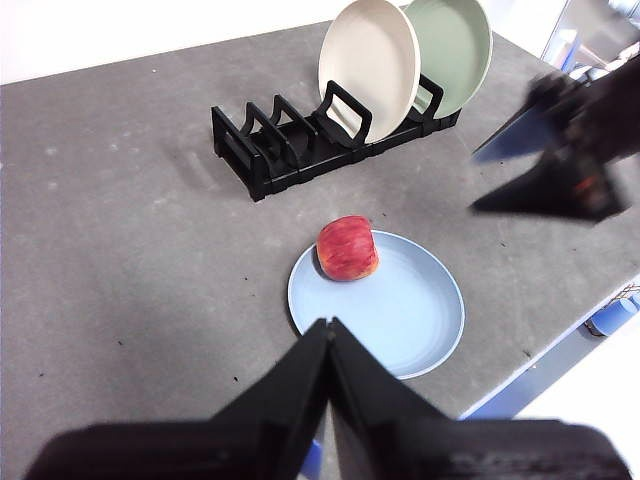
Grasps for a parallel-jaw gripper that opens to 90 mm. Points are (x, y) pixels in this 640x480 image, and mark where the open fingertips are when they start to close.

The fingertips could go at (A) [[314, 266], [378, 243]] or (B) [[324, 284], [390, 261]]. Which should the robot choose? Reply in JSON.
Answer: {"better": "A", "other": "slips"}

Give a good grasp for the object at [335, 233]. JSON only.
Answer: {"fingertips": [[311, 256], [376, 244]]}

